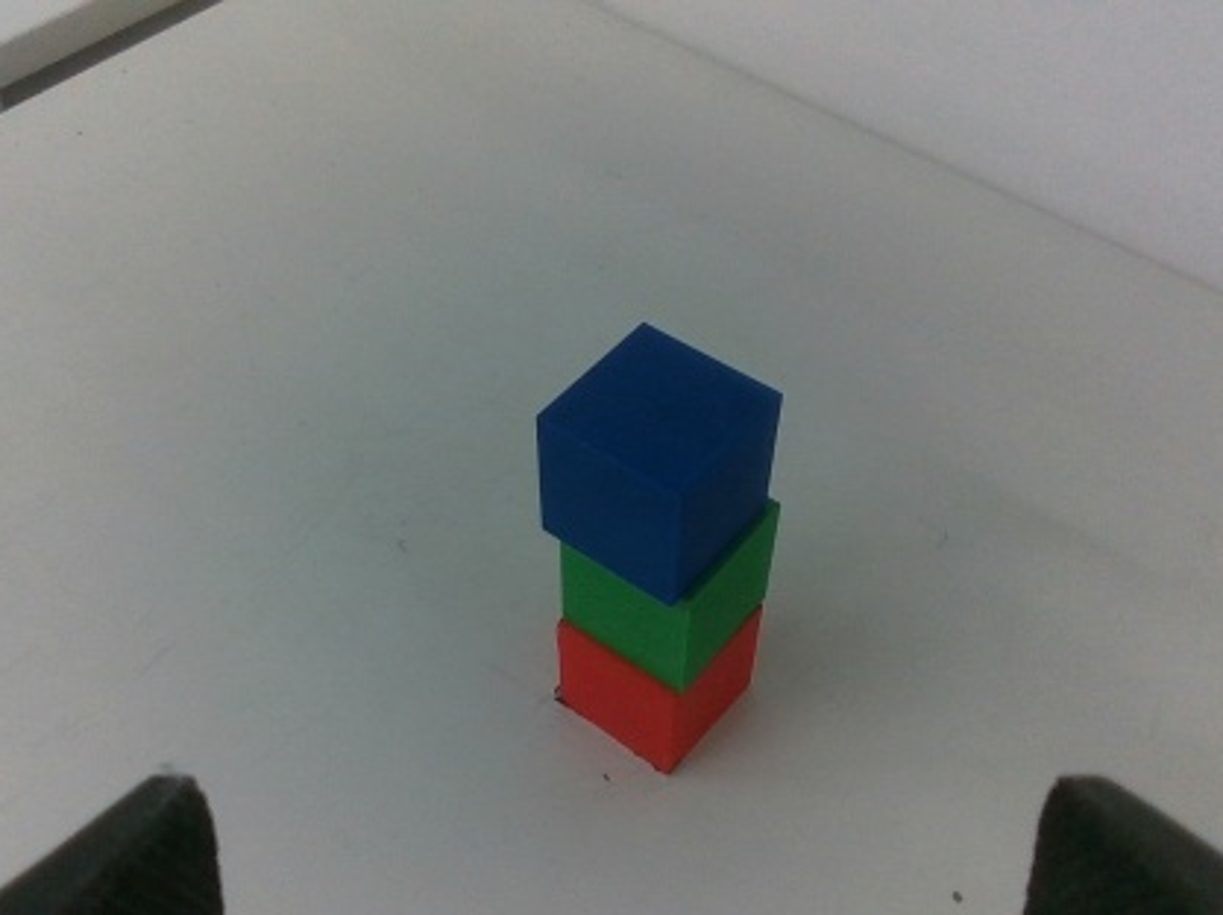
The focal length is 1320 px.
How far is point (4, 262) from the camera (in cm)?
64.3
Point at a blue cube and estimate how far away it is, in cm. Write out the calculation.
Pixel: (658, 426)
Endpoints: (592, 559), (713, 362)
Span in the image = √((713 - 592)² + (559 - 362)²) = 231 px
True span ≈ 6.7 cm
Depth = focal length · true span / span in the image = 1320 · 6.7 / 231 = 38.3 cm
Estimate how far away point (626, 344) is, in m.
0.38
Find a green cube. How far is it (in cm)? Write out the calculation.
Pixel: (664, 634)
Endpoints: (581, 627), (767, 585)
Span in the image = √((767 - 581)² + (627 - 585)²) = 191 px
True span ≈ 6.1 cm
Depth = focal length · true span / span in the image = 1320 · 6.1 / 191 = 42.2 cm
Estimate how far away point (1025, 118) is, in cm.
62.8
